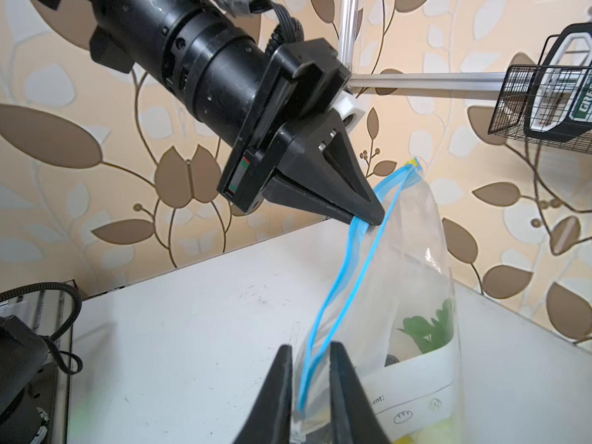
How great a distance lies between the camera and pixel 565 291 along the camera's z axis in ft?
1.480

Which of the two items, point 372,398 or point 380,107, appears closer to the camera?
point 372,398

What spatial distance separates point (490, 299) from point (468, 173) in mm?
282

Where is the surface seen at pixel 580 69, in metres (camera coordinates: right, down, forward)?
(0.335, -0.168, 0.267)

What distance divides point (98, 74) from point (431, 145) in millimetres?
711

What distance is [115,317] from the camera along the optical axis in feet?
1.576

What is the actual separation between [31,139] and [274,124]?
548mm

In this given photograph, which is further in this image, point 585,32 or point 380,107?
point 380,107

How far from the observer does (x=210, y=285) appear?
1.832 ft

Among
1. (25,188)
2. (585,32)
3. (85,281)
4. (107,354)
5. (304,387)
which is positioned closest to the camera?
(304,387)

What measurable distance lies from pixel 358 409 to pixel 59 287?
19.23 inches

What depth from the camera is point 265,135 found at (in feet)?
0.448

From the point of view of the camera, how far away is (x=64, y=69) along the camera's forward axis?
439mm

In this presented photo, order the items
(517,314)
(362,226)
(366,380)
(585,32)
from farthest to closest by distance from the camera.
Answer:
1. (517,314)
2. (585,32)
3. (362,226)
4. (366,380)

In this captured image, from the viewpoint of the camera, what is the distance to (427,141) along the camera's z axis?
604mm

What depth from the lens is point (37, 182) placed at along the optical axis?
1.561 feet

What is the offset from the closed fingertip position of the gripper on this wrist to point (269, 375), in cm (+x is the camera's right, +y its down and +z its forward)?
(-1.3, -0.5, -1.9)

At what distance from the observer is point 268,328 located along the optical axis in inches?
18.23

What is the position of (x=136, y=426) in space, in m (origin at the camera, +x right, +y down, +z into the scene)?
(-0.199, 0.239, 0.332)

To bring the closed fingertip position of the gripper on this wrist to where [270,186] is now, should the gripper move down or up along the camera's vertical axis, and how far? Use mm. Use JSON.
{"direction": "up", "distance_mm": 69}

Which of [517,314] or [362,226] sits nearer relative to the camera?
[362,226]

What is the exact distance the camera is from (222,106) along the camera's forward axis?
141 millimetres

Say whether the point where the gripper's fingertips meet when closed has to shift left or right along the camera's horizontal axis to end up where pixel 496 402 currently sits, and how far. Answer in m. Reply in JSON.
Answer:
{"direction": "right", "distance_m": 0.286}

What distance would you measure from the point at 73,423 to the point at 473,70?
0.857 meters

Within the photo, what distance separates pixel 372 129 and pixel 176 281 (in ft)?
2.115

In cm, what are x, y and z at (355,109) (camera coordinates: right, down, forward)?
(5.4, -9.4, 21.7)

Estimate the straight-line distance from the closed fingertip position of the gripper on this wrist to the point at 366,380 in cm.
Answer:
5.9
